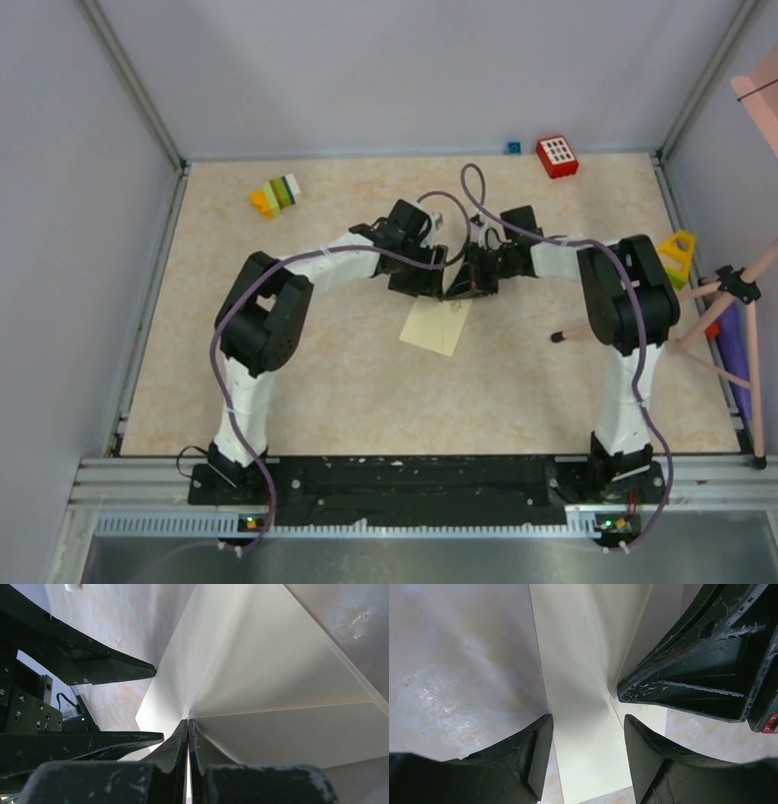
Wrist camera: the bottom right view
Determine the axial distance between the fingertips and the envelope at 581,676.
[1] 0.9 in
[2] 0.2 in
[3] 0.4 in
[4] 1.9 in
[1] 0.9 in
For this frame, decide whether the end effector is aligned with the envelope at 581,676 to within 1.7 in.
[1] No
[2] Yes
[2] Yes
